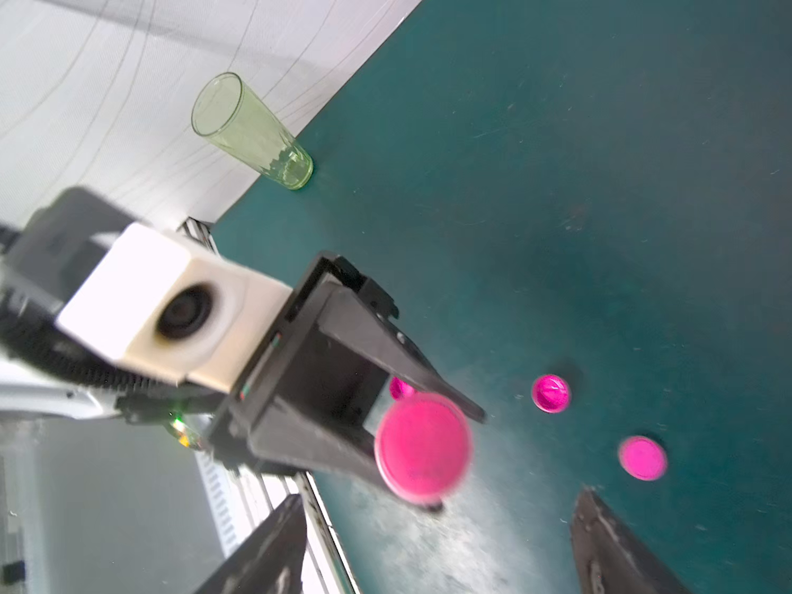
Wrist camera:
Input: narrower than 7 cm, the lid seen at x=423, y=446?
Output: yes
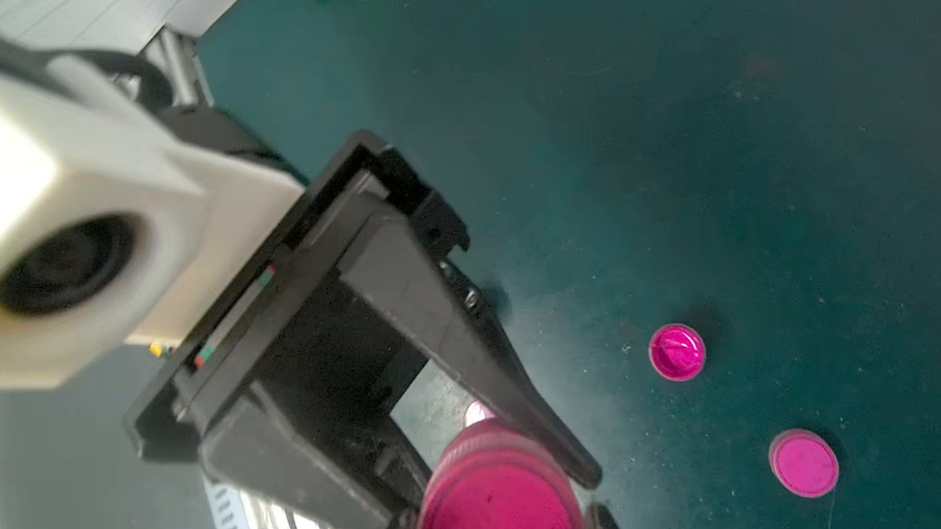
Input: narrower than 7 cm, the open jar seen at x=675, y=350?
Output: yes
